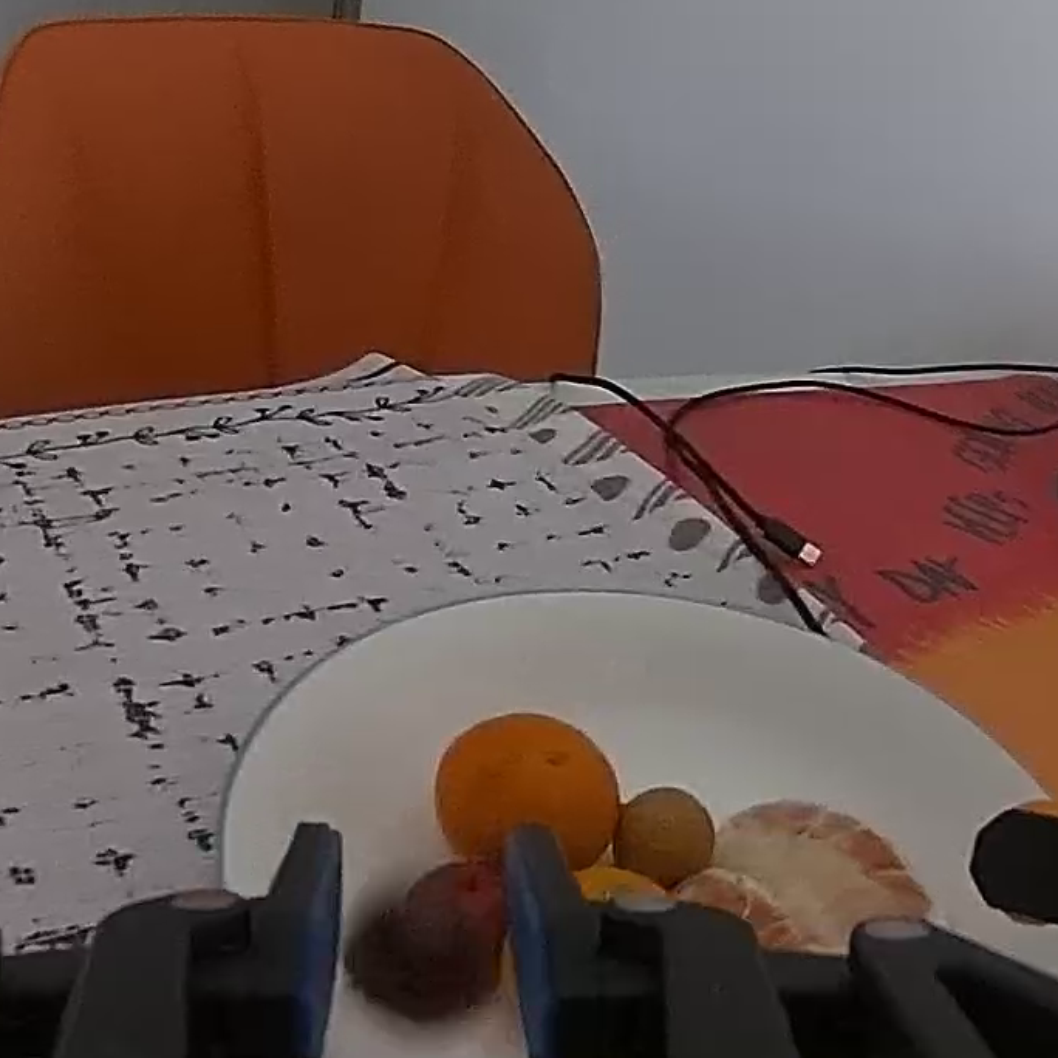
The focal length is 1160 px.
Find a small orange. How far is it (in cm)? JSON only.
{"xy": [515, 771], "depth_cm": 25.6}
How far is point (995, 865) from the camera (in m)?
0.17
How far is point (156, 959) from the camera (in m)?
0.09
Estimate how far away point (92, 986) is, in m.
0.08
